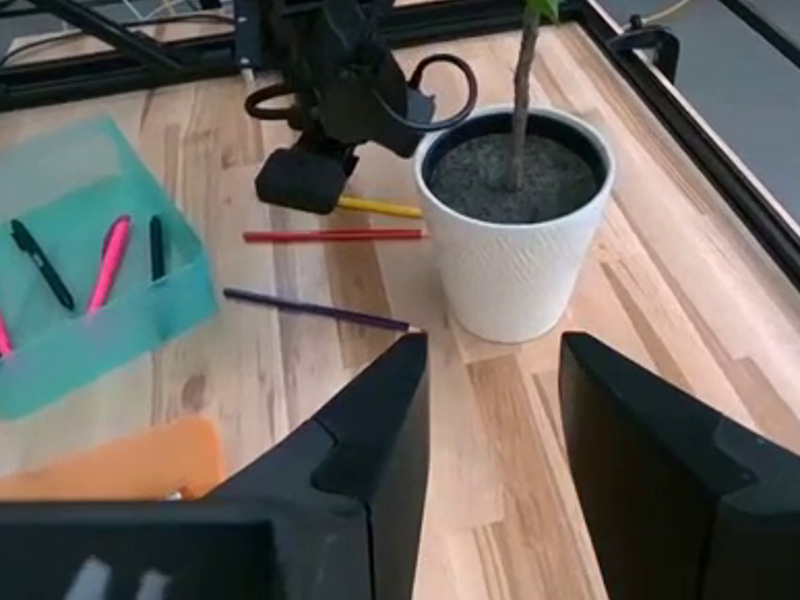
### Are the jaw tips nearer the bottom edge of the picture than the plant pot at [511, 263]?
Yes.

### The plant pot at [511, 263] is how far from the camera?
Depth: 427mm.

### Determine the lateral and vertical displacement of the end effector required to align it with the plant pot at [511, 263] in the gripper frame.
The gripper should go 36mm right and 105mm down.

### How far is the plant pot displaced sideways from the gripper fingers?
36mm right, approximately.

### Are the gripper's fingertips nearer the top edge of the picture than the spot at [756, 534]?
Yes.

